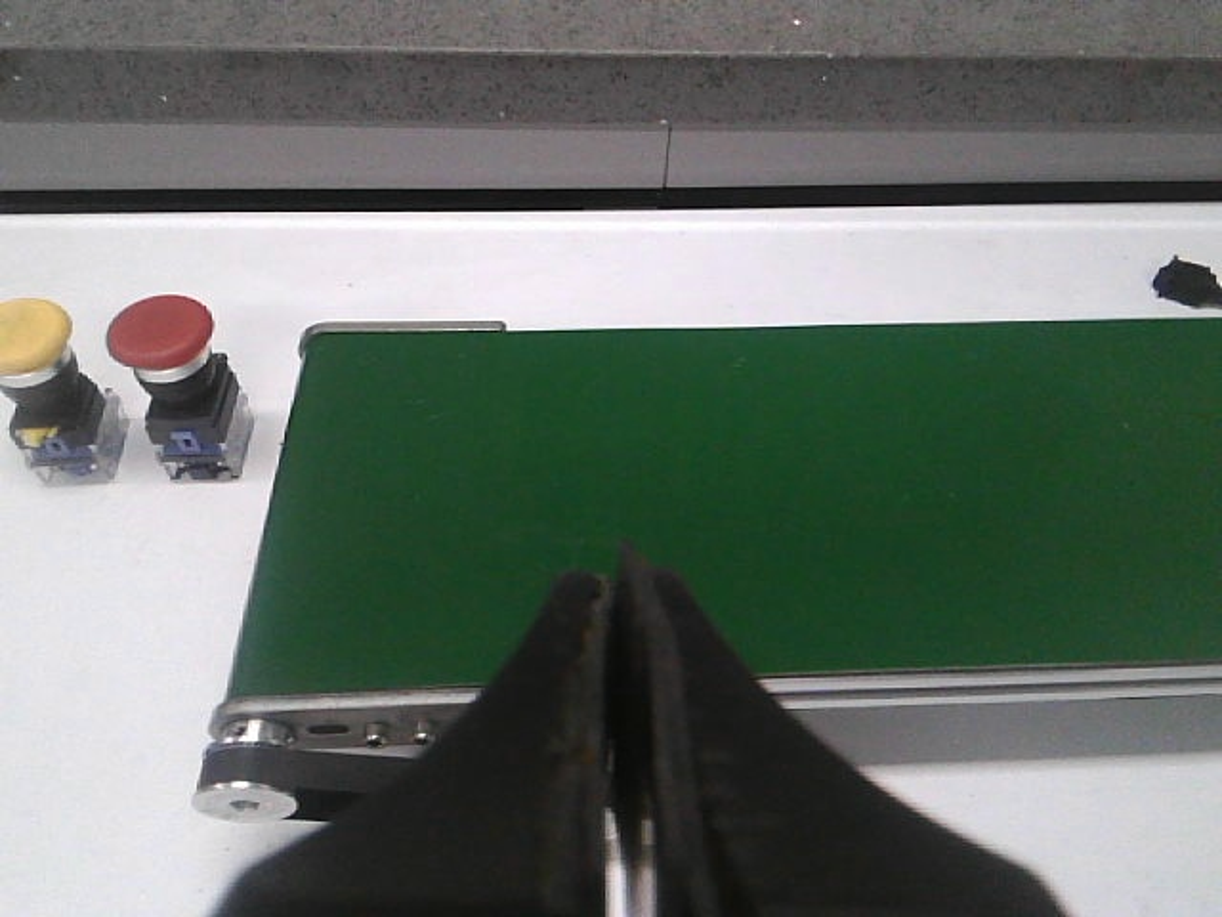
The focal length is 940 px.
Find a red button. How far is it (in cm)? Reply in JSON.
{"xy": [159, 333], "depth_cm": 35.4}
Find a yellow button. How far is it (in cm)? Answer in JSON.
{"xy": [35, 329], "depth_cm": 35.3}
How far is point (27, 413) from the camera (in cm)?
37.0
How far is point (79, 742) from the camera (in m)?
0.326
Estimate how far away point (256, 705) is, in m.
0.269
